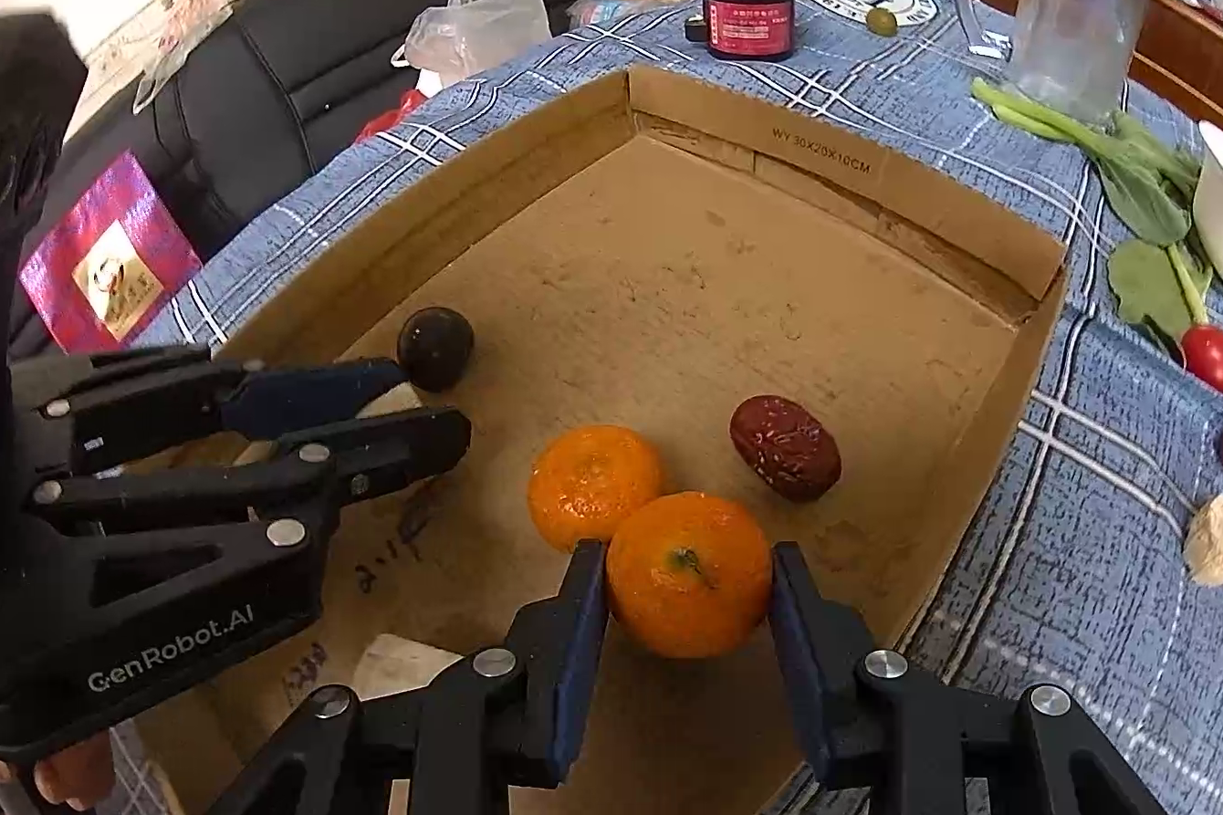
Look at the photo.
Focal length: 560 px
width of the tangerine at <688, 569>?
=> The tangerine at <688, 569> measures 32 millimetres across.
